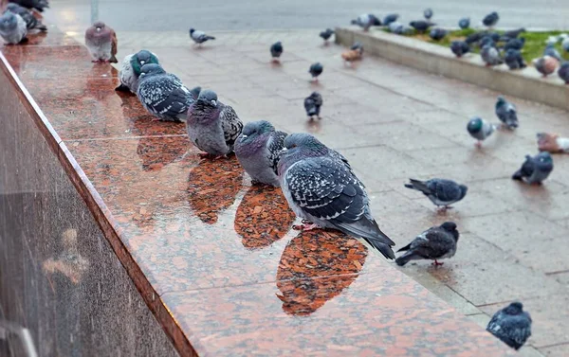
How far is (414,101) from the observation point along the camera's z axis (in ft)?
39.3

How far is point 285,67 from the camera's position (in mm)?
13953

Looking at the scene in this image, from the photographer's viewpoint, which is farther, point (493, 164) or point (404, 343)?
point (493, 164)

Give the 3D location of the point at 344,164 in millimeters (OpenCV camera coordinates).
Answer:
(245, -58, 3652)

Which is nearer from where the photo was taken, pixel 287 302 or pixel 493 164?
pixel 287 302

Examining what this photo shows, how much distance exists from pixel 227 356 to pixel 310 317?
35 cm

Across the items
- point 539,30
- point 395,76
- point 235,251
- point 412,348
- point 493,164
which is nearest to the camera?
point 412,348

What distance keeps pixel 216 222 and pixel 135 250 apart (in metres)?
0.48

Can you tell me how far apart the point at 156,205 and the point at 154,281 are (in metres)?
0.86

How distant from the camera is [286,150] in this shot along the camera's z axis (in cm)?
362

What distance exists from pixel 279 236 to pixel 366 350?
106 centimetres

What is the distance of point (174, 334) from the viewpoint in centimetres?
251

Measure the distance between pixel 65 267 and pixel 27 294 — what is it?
1715mm

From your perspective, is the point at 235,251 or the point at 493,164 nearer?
the point at 235,251

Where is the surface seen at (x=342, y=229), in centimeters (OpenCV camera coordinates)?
(22, 19, 340)

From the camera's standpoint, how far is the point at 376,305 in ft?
8.66

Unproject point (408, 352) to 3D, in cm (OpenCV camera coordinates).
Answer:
(32, 45, 231)

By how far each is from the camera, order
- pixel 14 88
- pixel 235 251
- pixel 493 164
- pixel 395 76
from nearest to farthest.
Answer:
pixel 235 251 → pixel 14 88 → pixel 493 164 → pixel 395 76

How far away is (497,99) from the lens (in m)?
11.5

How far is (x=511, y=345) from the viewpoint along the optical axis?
5.09 meters

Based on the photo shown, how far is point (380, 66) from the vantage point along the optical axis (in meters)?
14.4

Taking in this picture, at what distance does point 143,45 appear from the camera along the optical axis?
1471cm

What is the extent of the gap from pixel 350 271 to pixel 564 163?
6.98 metres
